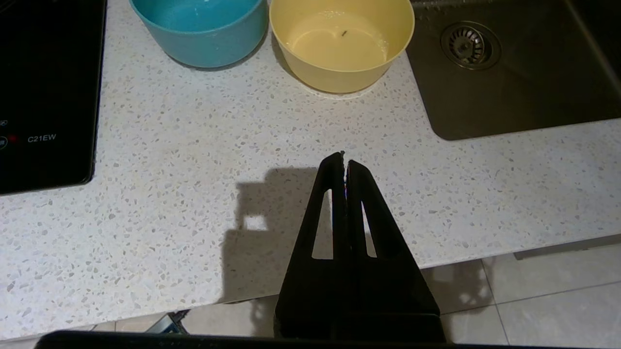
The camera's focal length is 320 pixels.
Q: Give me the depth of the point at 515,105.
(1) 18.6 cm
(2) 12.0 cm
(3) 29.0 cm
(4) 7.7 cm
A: (3)
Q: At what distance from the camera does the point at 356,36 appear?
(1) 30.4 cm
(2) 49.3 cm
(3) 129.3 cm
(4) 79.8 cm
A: (1)
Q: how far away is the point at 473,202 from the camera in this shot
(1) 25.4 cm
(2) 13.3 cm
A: (1)
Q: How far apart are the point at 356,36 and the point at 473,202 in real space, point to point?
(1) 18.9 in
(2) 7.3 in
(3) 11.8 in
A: (2)
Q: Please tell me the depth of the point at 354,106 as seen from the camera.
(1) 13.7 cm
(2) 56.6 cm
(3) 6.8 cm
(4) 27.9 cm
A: (4)
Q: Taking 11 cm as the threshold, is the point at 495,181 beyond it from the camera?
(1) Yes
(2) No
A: (1)
